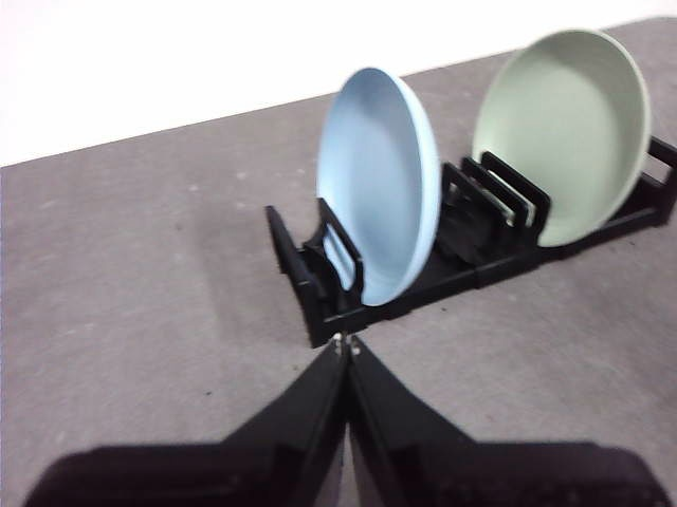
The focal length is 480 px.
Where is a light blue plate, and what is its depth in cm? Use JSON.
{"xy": [379, 161], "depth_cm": 42.8}
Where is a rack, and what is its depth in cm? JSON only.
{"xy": [492, 217], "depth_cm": 43.8}
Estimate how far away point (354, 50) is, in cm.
79.4
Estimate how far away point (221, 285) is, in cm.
48.4
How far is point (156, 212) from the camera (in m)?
0.588
